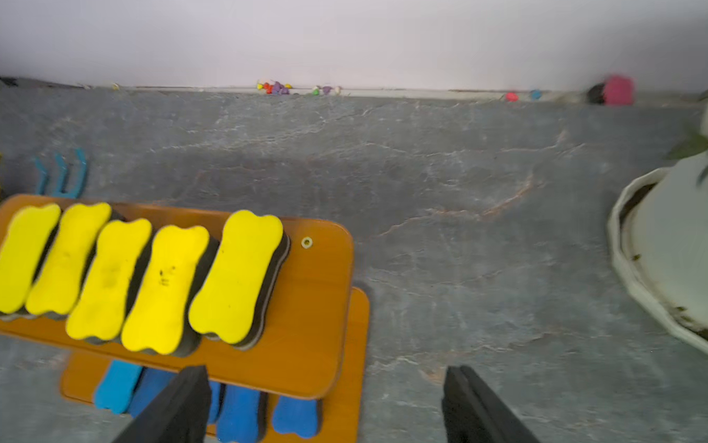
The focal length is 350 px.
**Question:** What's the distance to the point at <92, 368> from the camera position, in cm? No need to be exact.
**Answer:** 34 centimeters

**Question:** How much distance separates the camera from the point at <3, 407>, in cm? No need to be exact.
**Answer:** 34 centimeters

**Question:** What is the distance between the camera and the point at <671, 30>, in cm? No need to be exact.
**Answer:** 35 centimeters

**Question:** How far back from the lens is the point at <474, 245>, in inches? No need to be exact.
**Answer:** 15 inches

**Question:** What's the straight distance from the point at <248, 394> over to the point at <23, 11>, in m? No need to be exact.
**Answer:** 0.59 meters

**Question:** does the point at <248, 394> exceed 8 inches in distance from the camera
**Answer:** yep

